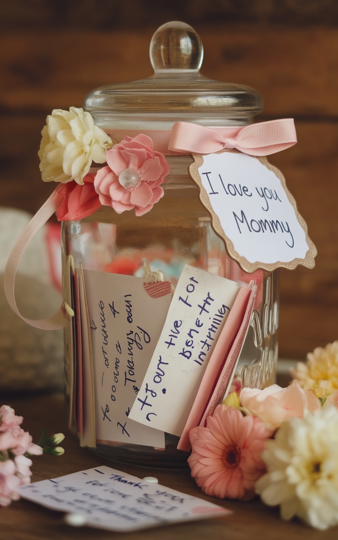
Width of the glass jar at column 172, row 212 please. I need it in m. Reply in plain English.
The estimated width of the glass jar at column 172, row 212 is 0.114 m.
How long is the handwritten note in jar at column 124, row 349 in reality? I need it in m. Reply in plain English.
The span of the handwritten note in jar at column 124, row 349 along its longest direction is 0.085 m.
Measure longest side of the pink paper note at column 216, row 364. I need it in m. Reply in plain English.
The estimate for the length of the pink paper note at column 216, row 364 is 0.088 m.
